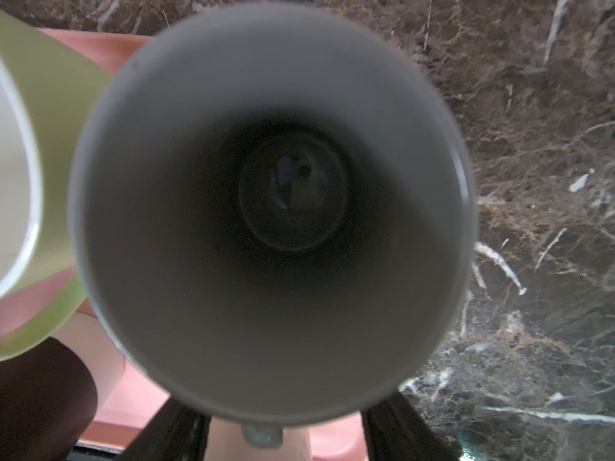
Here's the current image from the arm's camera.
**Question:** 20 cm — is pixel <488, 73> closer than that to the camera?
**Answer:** yes

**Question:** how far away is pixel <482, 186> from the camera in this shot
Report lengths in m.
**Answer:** roughly 0.165 m

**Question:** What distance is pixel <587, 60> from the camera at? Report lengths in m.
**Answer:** roughly 0.151 m

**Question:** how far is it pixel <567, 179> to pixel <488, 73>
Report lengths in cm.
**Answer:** roughly 7.6 cm

